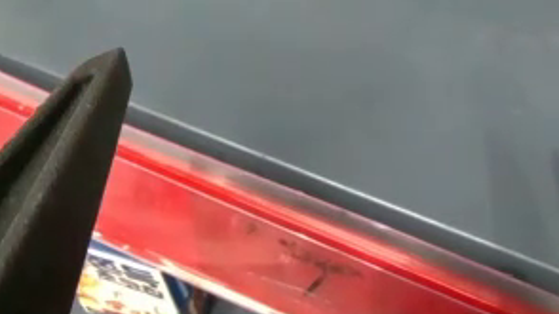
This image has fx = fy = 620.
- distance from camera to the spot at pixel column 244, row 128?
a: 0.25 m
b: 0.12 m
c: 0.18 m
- c: 0.18 m
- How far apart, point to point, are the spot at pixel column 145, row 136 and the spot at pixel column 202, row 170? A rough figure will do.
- 0.02 m.
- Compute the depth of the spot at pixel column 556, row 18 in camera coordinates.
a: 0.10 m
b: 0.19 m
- b: 0.19 m
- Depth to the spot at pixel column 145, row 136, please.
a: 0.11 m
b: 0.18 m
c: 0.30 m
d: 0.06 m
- b: 0.18 m
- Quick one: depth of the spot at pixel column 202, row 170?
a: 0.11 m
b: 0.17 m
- b: 0.17 m
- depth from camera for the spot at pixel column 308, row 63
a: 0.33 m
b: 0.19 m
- b: 0.19 m
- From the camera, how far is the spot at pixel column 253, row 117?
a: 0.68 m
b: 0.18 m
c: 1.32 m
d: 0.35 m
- b: 0.18 m
